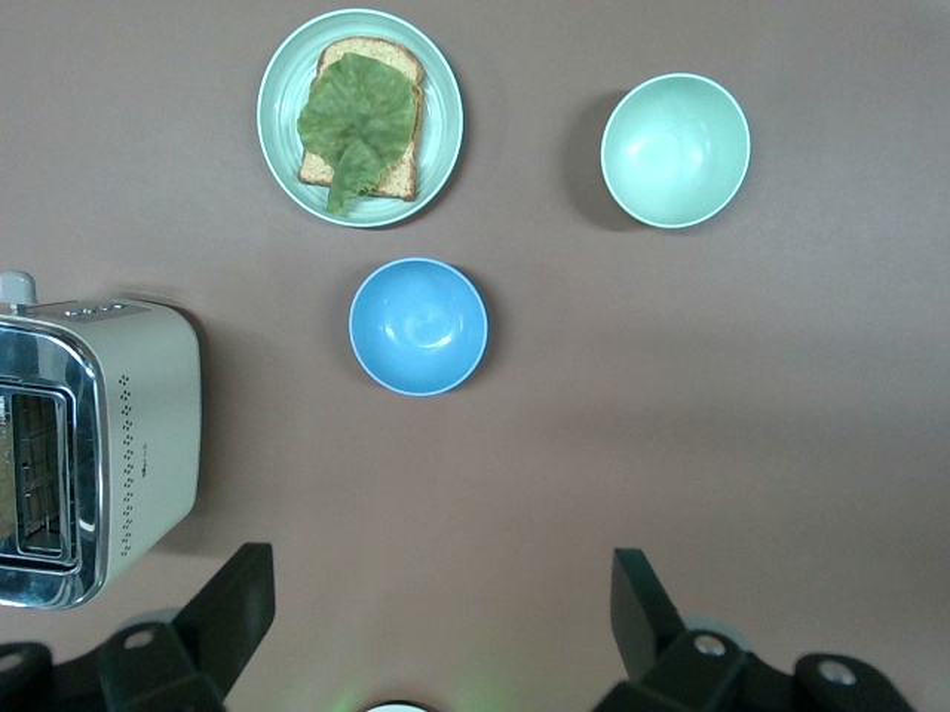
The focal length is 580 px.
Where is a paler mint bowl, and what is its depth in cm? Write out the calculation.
Pixel: (677, 150)
Endpoints: (675, 73), (675, 229)
Apparent size = 229 - 73 = 156 px
True size ~ 13.7 cm
Distance = focal length * true size / apparent size = 580 * 13.7 / 156 = 50.9 cm
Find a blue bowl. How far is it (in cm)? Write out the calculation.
Pixel: (419, 325)
Endpoints: (349, 327), (487, 327)
Apparent size = 487 - 349 = 138 px
True size ~ 13.7 cm
Distance = focal length * true size / apparent size = 580 * 13.7 / 138 = 57.6 cm
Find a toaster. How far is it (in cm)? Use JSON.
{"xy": [97, 444], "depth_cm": 45.9}
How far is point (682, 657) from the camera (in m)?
0.103
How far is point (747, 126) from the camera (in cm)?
51.5
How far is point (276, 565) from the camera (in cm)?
67.1
